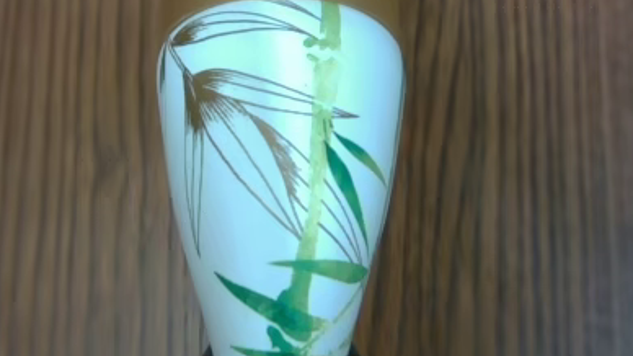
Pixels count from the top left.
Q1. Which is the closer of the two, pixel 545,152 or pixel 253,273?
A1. pixel 253,273

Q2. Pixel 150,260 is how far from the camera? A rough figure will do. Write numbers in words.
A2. nineteen centimetres

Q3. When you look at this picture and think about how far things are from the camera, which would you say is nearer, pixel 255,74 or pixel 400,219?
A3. pixel 255,74

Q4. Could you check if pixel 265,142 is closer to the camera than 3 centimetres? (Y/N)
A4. N

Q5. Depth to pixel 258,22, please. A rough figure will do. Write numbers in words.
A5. seven centimetres

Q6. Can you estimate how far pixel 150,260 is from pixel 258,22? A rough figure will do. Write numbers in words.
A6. thirteen centimetres

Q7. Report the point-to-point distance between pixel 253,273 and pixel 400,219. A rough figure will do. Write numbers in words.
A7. eleven centimetres

